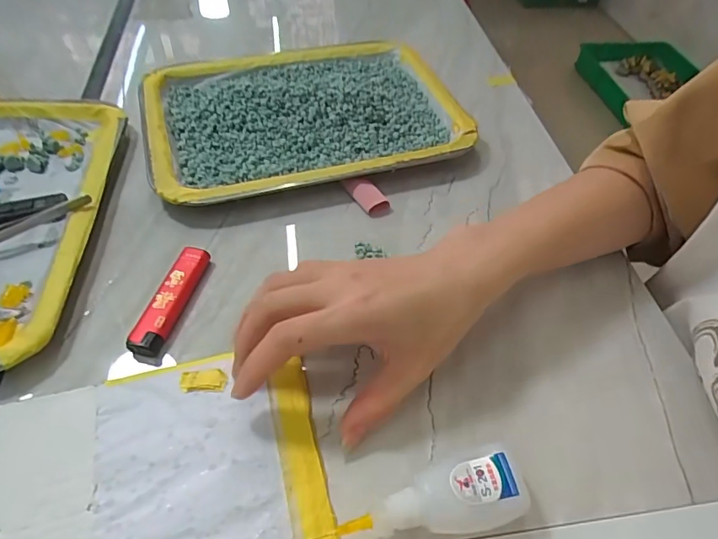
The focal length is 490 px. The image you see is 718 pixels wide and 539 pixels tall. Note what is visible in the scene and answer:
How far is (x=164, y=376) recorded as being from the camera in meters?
0.28

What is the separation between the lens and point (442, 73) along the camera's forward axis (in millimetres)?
530

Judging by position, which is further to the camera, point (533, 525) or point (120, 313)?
point (120, 313)

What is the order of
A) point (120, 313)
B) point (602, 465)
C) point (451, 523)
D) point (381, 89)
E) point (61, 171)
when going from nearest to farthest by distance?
point (451, 523), point (602, 465), point (120, 313), point (61, 171), point (381, 89)

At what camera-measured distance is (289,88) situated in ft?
1.37

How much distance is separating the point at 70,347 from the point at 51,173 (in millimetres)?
170

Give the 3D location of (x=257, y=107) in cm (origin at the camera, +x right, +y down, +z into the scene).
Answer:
(-8.5, -13.6, 41.2)

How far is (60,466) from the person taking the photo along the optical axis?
245 millimetres

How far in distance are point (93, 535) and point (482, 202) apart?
1.067ft

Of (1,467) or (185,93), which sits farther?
(185,93)

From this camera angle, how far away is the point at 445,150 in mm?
393

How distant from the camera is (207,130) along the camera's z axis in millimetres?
409

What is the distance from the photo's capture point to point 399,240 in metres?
0.36

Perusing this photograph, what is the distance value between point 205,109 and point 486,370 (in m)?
0.31

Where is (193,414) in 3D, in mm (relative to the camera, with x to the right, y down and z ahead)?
(-88, 77, 261)

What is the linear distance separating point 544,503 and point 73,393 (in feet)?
0.84

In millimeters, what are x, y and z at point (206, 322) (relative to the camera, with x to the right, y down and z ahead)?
(-94, 33, 303)

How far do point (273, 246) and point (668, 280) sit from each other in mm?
278

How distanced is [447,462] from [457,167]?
0.830 feet

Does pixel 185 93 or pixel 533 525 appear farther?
pixel 185 93

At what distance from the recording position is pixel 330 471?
0.25 meters

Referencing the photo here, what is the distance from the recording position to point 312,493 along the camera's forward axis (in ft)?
0.79

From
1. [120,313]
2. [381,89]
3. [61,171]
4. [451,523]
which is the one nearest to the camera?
[451,523]
